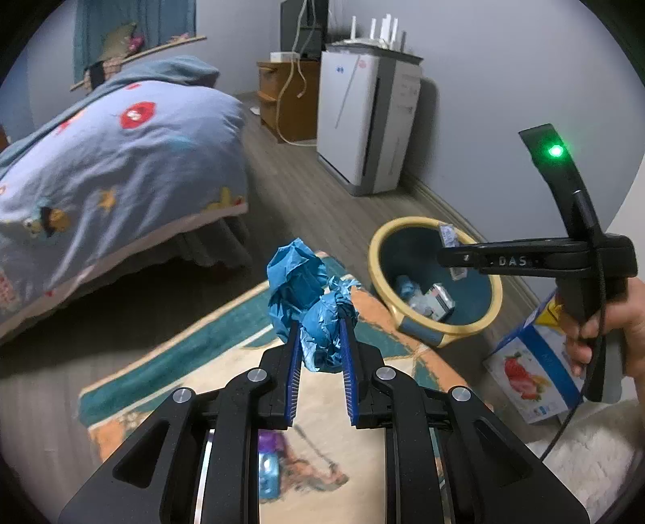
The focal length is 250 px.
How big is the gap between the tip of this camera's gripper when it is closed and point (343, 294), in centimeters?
2.3

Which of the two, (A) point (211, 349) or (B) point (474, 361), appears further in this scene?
(B) point (474, 361)

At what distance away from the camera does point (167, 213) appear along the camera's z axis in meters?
0.362

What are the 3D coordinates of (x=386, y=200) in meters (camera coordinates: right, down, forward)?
(0.263, -0.271, 0.978)

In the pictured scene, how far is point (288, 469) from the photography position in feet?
0.716

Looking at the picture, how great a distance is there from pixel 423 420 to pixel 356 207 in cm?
91.7

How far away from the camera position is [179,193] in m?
0.353

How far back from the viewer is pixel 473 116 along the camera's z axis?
0.602 meters

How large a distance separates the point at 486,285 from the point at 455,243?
269 mm

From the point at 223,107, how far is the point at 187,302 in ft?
1.646

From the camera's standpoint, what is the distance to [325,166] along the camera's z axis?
1.111 metres

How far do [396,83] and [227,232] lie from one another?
719 millimetres

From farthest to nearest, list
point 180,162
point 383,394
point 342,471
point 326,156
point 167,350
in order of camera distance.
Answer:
point 326,156 → point 180,162 → point 167,350 → point 342,471 → point 383,394

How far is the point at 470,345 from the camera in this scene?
573 mm

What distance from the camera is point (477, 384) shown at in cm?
49.8

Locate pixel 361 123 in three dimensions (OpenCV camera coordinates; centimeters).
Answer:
(13.2, -49.2, 74.9)

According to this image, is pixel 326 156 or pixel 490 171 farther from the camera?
pixel 326 156

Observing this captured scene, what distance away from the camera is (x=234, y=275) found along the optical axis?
682mm

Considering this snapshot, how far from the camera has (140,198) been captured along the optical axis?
33.4 centimetres

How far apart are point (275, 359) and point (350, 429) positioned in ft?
0.787

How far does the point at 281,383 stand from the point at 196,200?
38.6cm

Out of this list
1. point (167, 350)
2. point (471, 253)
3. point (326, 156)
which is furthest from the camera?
point (326, 156)

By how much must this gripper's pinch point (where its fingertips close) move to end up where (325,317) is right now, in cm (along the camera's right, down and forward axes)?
(0.1, -1.0, -1.1)

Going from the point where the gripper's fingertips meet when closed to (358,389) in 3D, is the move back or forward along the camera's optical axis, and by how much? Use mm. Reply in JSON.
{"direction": "back", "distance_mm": 59}

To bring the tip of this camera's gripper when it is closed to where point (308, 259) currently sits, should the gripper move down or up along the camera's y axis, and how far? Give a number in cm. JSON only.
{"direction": "up", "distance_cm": 3.8}

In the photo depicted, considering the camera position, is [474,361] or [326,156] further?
[326,156]

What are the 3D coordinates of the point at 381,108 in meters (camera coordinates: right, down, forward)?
(0.199, -0.536, 0.704)
